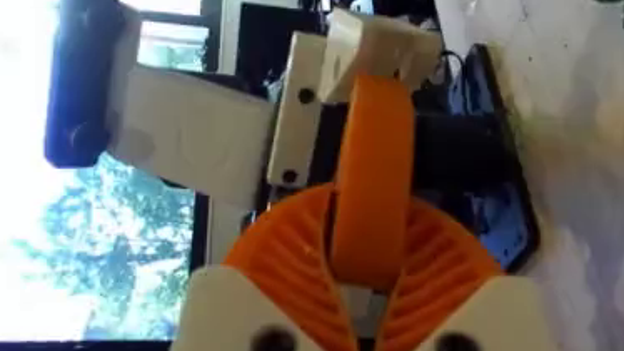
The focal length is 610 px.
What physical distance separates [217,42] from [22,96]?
65.8 centimetres

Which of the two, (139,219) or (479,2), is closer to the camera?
(479,2)

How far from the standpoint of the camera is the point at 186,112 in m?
0.336

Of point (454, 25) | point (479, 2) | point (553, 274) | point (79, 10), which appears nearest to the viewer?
point (79, 10)

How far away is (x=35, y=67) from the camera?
210.2 cm

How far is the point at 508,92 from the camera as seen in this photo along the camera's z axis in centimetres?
46.3

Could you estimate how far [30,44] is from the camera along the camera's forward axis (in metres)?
2.126

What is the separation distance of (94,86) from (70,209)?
5.641ft

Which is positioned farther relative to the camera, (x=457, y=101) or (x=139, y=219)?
(x=139, y=219)

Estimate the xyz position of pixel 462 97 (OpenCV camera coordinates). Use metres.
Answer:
(0.129, -0.066, 0.515)

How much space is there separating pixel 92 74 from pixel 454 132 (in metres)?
0.248

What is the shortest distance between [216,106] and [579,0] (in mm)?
234

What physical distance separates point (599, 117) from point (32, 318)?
1.771 m

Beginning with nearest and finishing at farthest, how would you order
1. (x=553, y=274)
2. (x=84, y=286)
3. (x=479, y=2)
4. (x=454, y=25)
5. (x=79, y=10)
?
(x=79, y=10), (x=553, y=274), (x=479, y=2), (x=454, y=25), (x=84, y=286)

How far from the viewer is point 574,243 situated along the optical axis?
36.9cm

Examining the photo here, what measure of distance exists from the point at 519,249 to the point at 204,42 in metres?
1.948

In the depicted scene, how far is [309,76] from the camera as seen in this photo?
0.999 ft

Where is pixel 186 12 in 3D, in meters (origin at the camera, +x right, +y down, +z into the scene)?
(-0.454, -0.591, 2.251)

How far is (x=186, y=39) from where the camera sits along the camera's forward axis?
7.303 feet

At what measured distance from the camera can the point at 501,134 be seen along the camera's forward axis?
449mm

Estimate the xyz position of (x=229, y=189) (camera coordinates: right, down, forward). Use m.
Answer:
(-0.045, 0.008, 0.335)

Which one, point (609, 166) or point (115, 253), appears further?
point (115, 253)

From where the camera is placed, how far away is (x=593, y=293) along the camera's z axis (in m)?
0.350
